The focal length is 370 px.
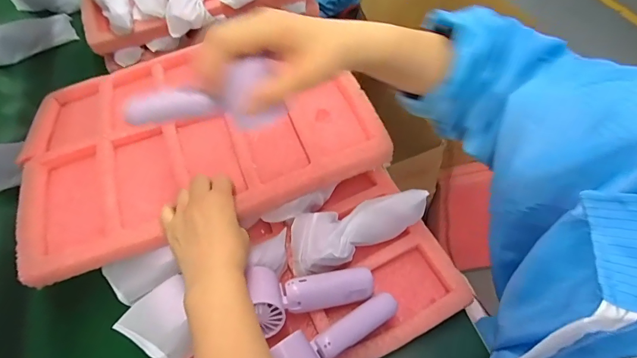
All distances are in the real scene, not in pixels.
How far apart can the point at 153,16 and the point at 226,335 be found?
0.606 metres

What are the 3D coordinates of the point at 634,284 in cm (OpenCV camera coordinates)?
(17.2, 5.8, 20.1)

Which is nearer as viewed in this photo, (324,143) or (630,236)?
(630,236)

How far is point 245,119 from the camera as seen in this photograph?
0.306 metres

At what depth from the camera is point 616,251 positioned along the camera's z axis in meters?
0.213

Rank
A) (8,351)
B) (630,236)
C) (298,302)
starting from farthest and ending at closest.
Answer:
(8,351) → (298,302) → (630,236)

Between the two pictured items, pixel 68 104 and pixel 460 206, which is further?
pixel 460 206

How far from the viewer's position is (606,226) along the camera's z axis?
22.1 centimetres

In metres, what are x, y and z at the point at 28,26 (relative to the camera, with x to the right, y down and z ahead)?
(-0.595, -0.313, 0.759)

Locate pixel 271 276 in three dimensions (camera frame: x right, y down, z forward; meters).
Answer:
(-0.052, 0.108, 0.411)

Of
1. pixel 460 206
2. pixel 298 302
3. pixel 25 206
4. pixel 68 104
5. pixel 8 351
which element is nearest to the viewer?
pixel 298 302

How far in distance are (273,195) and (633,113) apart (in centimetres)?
33.4

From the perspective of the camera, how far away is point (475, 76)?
35.9cm

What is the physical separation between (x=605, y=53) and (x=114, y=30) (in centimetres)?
237.9

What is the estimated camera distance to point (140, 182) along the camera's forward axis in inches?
17.41

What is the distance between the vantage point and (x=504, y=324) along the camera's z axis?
33.1cm

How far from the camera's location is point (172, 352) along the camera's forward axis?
0.358m

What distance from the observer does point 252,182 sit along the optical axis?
449mm

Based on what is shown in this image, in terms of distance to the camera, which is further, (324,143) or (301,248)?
(324,143)

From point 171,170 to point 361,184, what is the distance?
250 millimetres

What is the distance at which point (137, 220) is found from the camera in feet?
1.371

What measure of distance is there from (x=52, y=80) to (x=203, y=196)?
0.705m

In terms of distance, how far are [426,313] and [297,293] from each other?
147 millimetres
